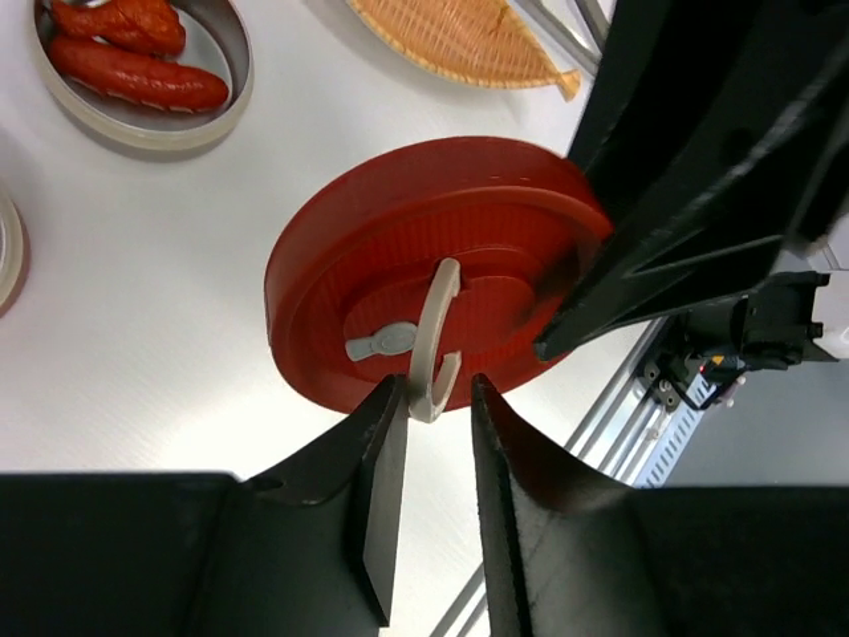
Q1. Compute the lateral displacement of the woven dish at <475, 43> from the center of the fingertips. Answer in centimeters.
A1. Right: 3.4 cm.

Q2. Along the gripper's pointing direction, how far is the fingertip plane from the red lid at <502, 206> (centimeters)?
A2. About 2.8 cm.

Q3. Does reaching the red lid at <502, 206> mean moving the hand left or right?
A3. Right.

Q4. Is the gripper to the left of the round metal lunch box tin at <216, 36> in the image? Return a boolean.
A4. False

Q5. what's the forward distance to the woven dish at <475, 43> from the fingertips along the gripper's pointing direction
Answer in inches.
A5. About 15.4 in.

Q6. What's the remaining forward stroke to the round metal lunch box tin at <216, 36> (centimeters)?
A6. About 28.0 cm.

